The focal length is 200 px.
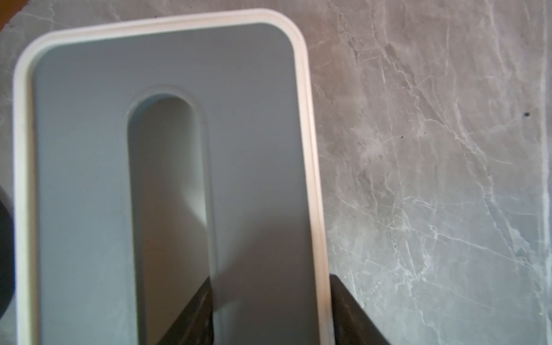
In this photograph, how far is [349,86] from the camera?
0.143m

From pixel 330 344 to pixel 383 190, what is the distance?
0.311ft

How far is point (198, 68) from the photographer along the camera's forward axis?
8.5 cm

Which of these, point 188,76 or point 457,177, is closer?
point 188,76

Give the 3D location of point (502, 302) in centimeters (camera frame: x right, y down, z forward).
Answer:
(14.9, 8.0, 13.7)

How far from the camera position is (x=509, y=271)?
0.451ft

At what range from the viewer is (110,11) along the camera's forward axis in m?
0.145

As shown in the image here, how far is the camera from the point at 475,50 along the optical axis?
14.4cm

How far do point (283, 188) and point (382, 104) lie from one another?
10.6cm

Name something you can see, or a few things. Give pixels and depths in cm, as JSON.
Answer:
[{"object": "grey-topped box", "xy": [83, 181], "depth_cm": 8.4}]

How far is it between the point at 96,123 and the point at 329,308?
0.118m

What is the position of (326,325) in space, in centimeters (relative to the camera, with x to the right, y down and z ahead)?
(1.9, 5.5, 7.9)

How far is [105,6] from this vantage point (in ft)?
0.477

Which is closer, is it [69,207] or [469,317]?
[69,207]

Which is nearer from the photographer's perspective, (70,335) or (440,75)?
(70,335)

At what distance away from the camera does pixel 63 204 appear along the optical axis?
83 mm

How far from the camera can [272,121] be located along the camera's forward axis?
83mm

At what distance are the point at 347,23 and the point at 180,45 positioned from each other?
0.391ft
